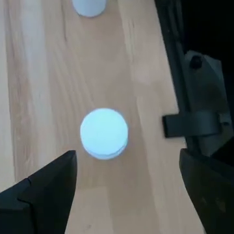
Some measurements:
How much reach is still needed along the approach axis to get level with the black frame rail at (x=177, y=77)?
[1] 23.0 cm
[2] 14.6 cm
2
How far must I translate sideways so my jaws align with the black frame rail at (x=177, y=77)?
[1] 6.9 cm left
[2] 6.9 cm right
2
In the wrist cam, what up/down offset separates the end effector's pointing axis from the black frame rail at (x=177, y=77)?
1.8 cm up
